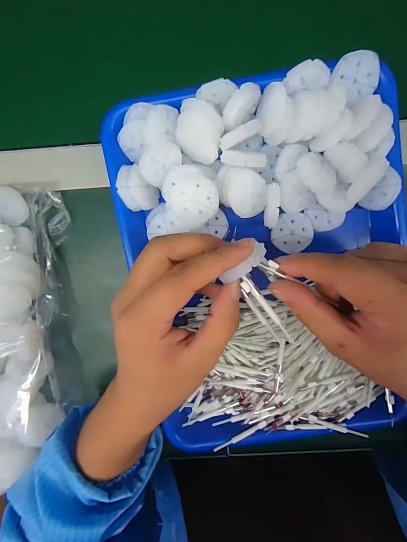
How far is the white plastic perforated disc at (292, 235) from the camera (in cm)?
26.1
